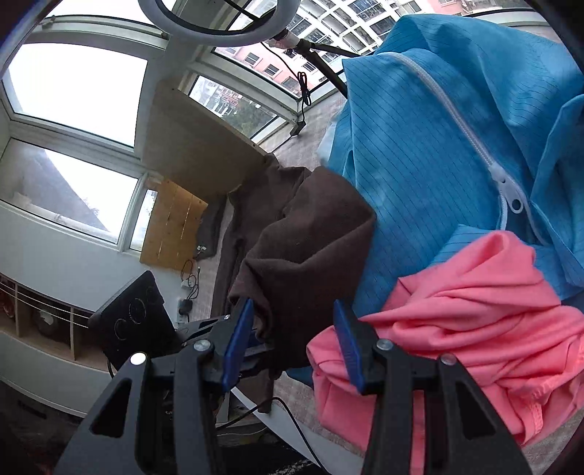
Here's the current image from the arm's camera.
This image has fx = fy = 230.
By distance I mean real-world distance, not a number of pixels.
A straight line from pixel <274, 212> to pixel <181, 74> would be 0.46 m long.
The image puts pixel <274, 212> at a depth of 0.51 m.
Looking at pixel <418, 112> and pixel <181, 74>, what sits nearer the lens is pixel <418, 112>.
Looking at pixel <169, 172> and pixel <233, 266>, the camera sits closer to pixel <233, 266>.
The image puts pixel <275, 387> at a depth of 0.39 m.
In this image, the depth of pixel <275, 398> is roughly 0.37 m.
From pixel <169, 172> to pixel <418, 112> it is 0.99 m.
